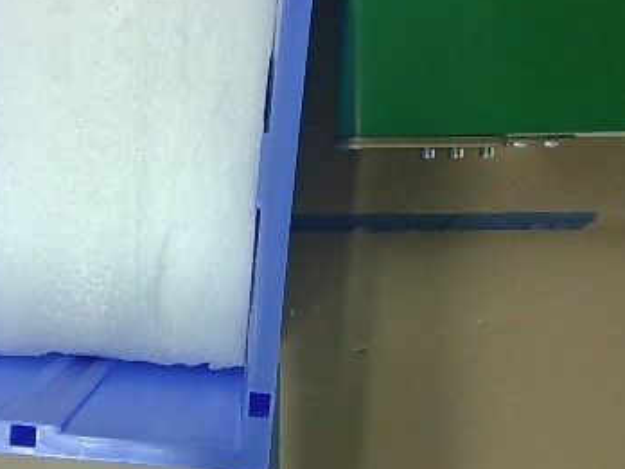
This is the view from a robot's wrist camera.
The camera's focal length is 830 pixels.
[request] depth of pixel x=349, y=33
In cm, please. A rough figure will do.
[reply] 40 cm
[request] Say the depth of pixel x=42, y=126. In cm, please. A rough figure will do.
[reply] 43 cm
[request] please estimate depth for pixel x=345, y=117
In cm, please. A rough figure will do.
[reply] 40 cm
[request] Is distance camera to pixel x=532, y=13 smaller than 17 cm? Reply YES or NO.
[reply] NO
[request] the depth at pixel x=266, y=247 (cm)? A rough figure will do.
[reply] 33 cm
